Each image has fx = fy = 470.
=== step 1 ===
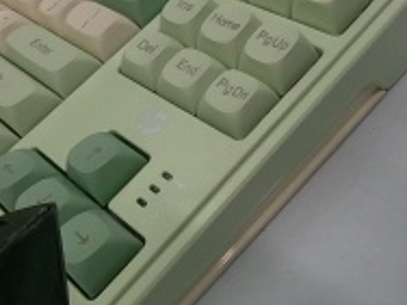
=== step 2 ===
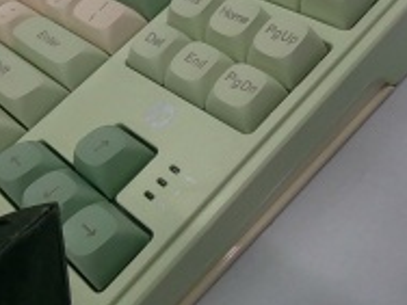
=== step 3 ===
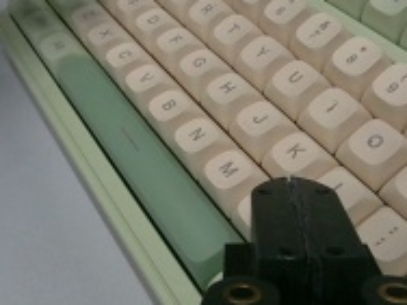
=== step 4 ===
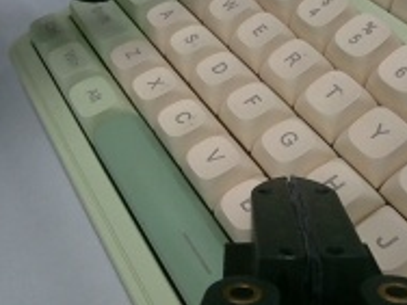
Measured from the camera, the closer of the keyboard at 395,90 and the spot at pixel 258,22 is the keyboard at 395,90.
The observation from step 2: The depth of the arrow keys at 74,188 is 130 millimetres.
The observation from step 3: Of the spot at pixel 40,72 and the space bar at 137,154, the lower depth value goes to the space bar at 137,154.
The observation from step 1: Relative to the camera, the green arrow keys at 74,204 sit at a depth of 128 millimetres.
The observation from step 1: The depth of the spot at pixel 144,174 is 134 millimetres.
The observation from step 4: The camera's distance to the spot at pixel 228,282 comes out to 70 millimetres.
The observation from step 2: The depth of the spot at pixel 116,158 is 133 millimetres.
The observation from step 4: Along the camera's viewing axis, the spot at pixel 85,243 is 161 millimetres out.
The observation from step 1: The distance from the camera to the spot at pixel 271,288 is 128 millimetres.
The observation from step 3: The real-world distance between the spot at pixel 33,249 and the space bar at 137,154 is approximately 60 millimetres.
